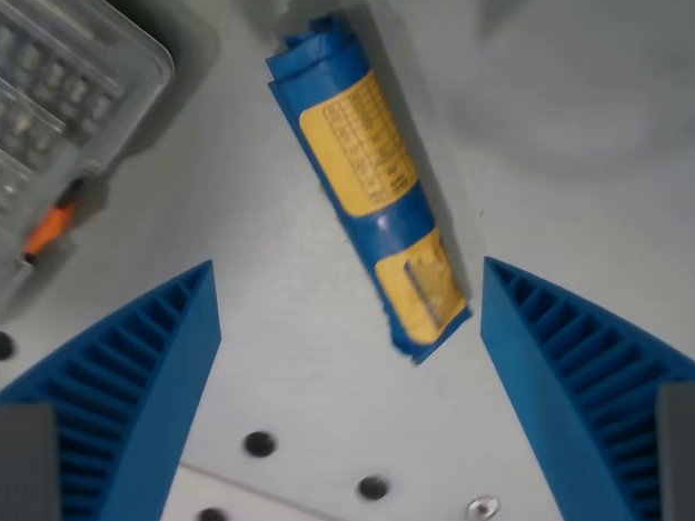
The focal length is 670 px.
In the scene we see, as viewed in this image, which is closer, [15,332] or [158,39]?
[158,39]

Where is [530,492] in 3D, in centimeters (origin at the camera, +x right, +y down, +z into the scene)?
(10.4, 13.1, 38.0)

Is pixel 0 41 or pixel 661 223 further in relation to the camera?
pixel 661 223

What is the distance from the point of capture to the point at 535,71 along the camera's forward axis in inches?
11.10

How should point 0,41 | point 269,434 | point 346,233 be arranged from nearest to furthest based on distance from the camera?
point 0,41
point 346,233
point 269,434

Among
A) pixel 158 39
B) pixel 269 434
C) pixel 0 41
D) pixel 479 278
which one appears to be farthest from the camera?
pixel 269 434

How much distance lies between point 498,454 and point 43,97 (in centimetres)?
28.2

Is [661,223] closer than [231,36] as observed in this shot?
No

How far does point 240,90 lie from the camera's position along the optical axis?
11.15 inches

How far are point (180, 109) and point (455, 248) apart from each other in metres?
0.137

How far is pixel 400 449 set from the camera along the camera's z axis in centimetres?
36.5

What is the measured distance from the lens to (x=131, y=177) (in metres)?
0.299

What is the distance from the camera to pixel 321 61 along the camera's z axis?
0.252 m

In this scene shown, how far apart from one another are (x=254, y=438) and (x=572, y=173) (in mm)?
210

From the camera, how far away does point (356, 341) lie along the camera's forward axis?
1.103 feet

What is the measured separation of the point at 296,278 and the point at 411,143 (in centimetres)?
8.4

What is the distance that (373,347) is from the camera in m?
0.338

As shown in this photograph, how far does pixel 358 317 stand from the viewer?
33.0cm

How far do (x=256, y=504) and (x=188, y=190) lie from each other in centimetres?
18.7

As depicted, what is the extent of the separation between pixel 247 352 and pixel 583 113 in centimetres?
19.2

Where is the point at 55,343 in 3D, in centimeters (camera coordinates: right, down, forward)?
(-14.3, 4.1, 33.3)

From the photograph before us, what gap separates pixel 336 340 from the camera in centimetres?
33.6

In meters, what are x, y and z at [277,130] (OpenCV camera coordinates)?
(-0.030, -0.056, 0.291)
